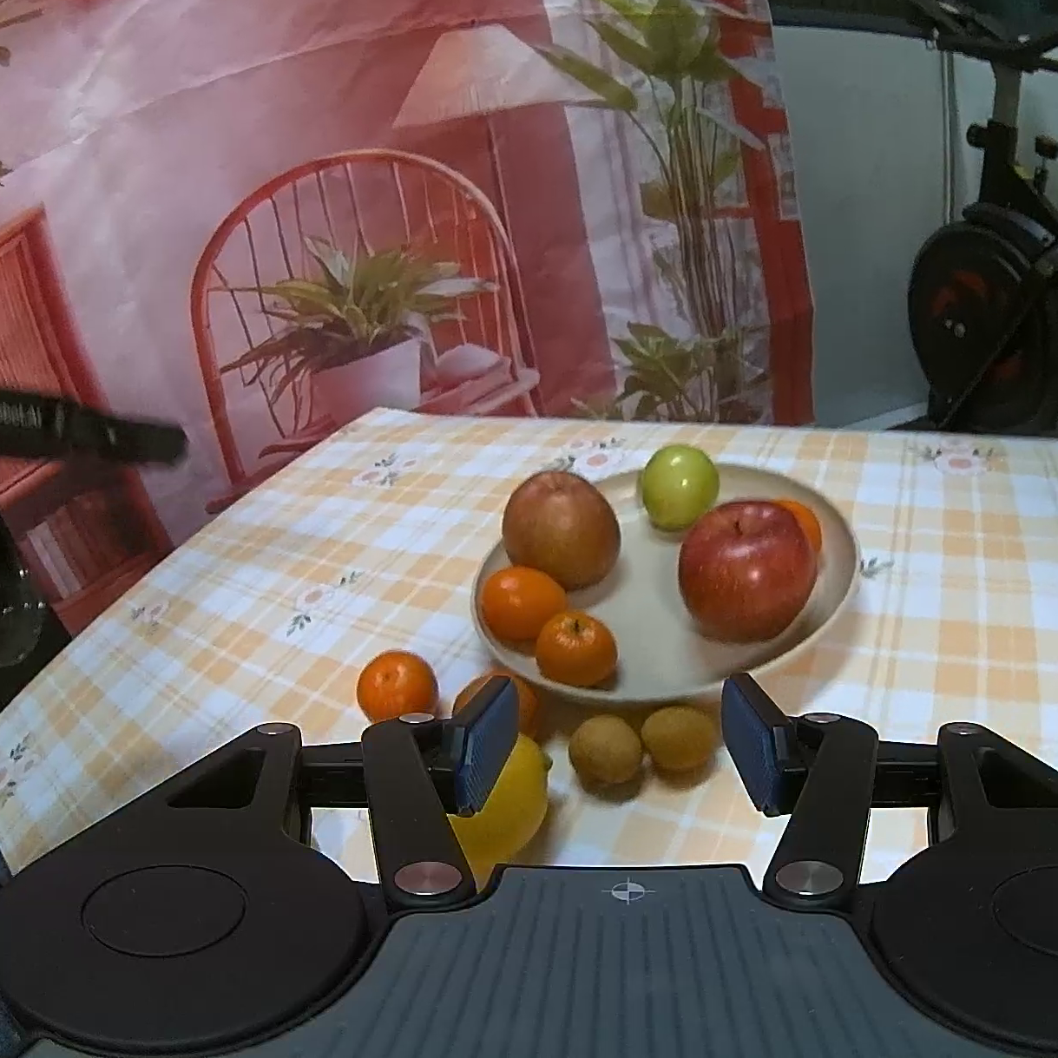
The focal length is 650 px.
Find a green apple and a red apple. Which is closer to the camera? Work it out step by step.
Green apple: at (681, 484), depth ≈ 36.3 cm
Red apple: at (747, 571), depth ≈ 25.9 cm
Depths: 25.9 < 36.3
Answer: red apple
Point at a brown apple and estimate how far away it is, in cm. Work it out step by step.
Pixel: (561, 529)
Edges: (508, 500), (618, 556)
Size in the image = √((618 − 508)² + (556 − 500)²) = 123 px
Physical size ≈ 6.5 cm
Distance = focal length × physical size ÷ size in the image = 650 × 6.5 ÷ 123 = 34.3 cm
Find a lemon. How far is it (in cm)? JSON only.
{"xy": [510, 808], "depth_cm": 20.1}
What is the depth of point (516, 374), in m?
0.838
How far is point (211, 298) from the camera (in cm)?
59.2
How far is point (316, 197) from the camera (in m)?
0.607
